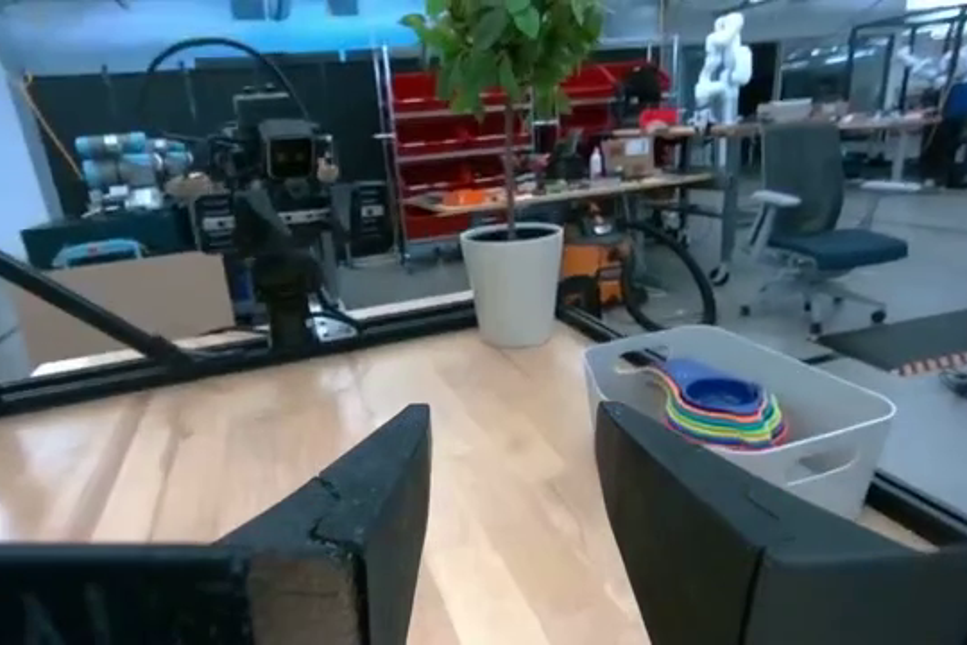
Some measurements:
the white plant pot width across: 10.4 cm
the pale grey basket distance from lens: 35.7 cm
